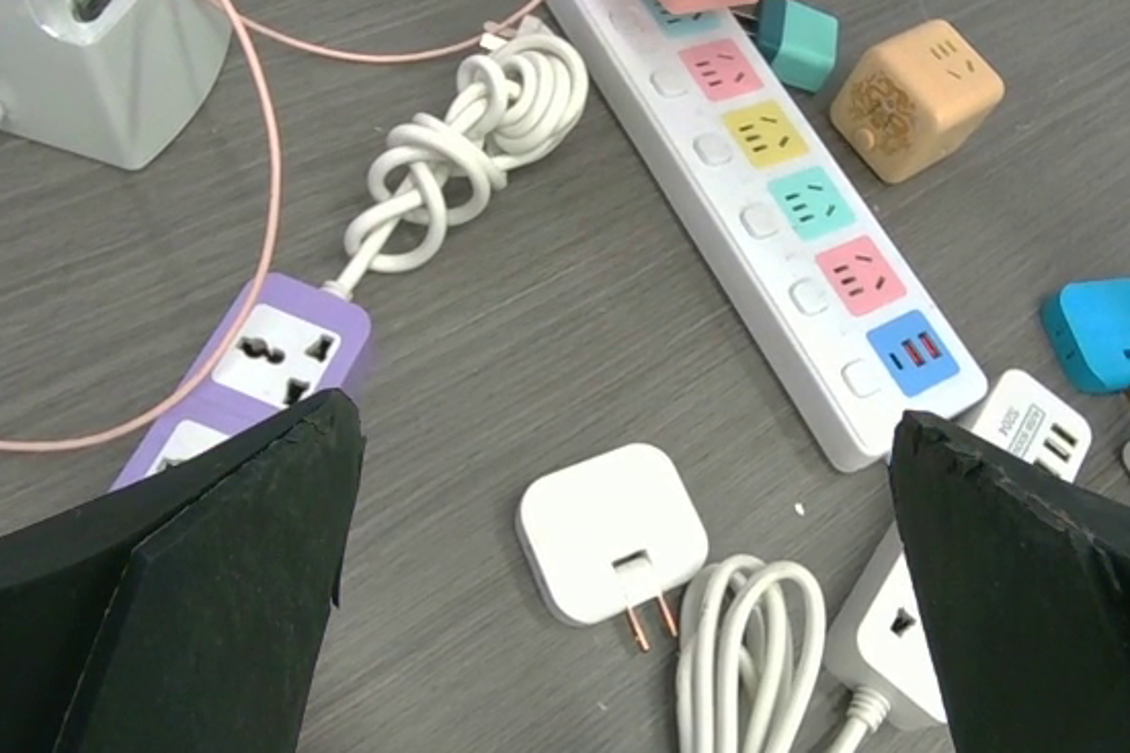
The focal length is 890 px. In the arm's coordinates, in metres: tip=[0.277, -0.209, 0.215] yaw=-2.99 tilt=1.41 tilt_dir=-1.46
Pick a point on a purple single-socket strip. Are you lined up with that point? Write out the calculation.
Purple single-socket strip: at (218, 407)
Where the gripper would land if it went straight down: (497, 642)
Offset right in the picture ~ -0.105 m
Offset up in the picture ~ 0.066 m
Picture right, in the arm's axes = (cos(yaw), sin(yaw)) = (cos(-2.99), sin(-2.99)) = (-0.989, -0.151)
Picture up, in the arm's axes = (-sin(yaw), cos(yaw)) = (0.151, -0.989)
Move = offset right * picture right + offset up * picture up = -0.105 * (-0.989, -0.151) + 0.066 * (0.151, -0.989) = (0.114, -0.049) m
Goal = tip + move = (0.277, -0.209) + (0.114, -0.049) = (0.391, -0.258) m
Distance to move = sqrt(0.114**2 + (-0.049)**2) = 0.124 m
Lined up (within 0.02 m)? 0.124 >= 0.02, so no
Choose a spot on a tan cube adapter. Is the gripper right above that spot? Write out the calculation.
Tan cube adapter: at (923, 89)
Where the gripper would land if it went straight down: (497, 642)
Offset right in the picture ~ 0.178 m
Offset up in the picture ~ 0.253 m
Picture right, in the arm's axes = (cos(yaw), sin(yaw)) = (cos(-2.99), sin(-2.99)) = (-0.989, -0.151)
Picture up, in the arm's axes = (-sin(yaw), cos(yaw)) = (0.151, -0.989)
Move = offset right * picture right + offset up * picture up = 0.178 * (-0.989, -0.151) + 0.253 * (0.151, -0.989) = (-0.138, -0.277) m
Goal = tip + move = (0.277, -0.209) + (-0.138, -0.277) = (0.139, -0.486) m
Distance to move = sqrt((-0.138)**2 + (-0.277)**2) = 0.309 m
Lined up (within 0.02 m)? 0.309 >= 0.02, so no
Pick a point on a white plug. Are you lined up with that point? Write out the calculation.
White plug: at (610, 528)
Where the gripper would land if it went straight down: (497, 642)
Offset right in the picture ~ 0.036 m
Offset up in the picture ~ 0.040 m
Picture right, in the arm's axes = (cos(yaw), sin(yaw)) = (cos(-2.99), sin(-2.99)) = (-0.989, -0.151)
Picture up, in the arm's axes = (-sin(yaw), cos(yaw)) = (0.151, -0.989)
Move = offset right * picture right + offset up * picture up = 0.036 * (-0.989, -0.151) + 0.040 * (0.151, -0.989) = (-0.030, -0.045) m
Goal = tip + move = (0.277, -0.209) + (-0.030, -0.045) = (0.247, -0.254) m
Distance to move = sqrt((-0.030)**2 + (-0.045)**2) = 0.054 m
Lined up (within 0.02 m)? 0.054 >= 0.02, so no
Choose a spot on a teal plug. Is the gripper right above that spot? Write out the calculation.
Teal plug: at (798, 27)
Where the gripper would land if it went straight down: (497, 642)
Offset right in the picture ~ 0.130 m
Offset up in the picture ~ 0.313 m
Picture right, in the arm's axes = (cos(yaw), sin(yaw)) = (cos(-2.99), sin(-2.99)) = (-0.989, -0.151)
Picture up, in the arm's axes = (-sin(yaw), cos(yaw)) = (0.151, -0.989)
Move = offset right * picture right + offset up * picture up = 0.130 * (-0.989, -0.151) + 0.313 * (0.151, -0.989) = (-0.081, -0.329) m
Goal = tip + move = (0.277, -0.209) + (-0.081, -0.329) = (0.196, -0.538) m
Distance to move = sqrt((-0.081)**2 + (-0.329)**2) = 0.339 m
Lined up (within 0.02 m)? 0.339 >= 0.02, so no
